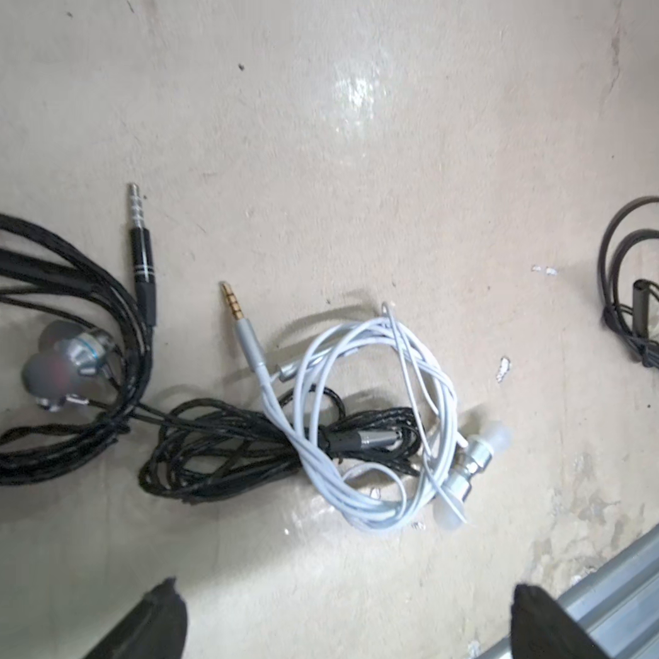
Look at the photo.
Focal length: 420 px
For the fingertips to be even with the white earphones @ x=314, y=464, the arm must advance 42 millimeters.
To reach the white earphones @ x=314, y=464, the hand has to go left.
